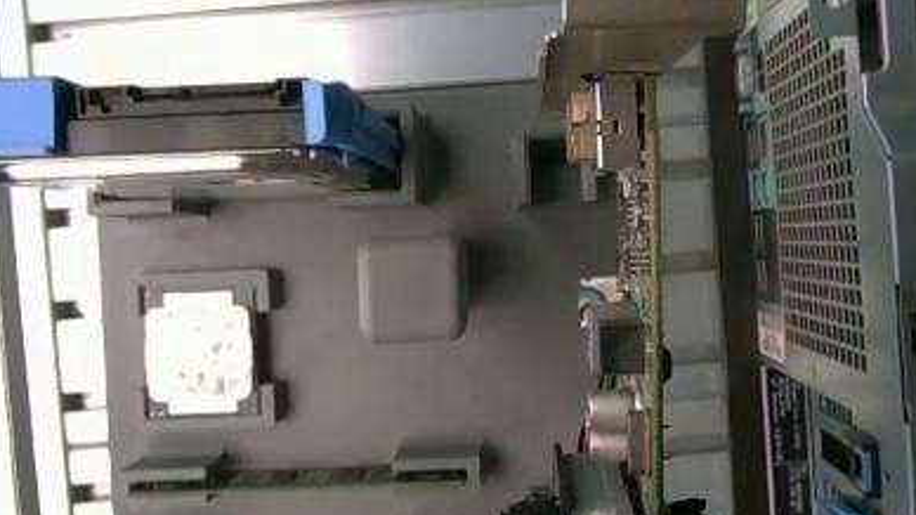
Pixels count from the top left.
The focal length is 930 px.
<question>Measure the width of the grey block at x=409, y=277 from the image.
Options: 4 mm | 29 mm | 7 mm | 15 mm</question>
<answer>29 mm</answer>
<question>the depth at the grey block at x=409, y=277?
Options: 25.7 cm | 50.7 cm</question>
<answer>25.7 cm</answer>
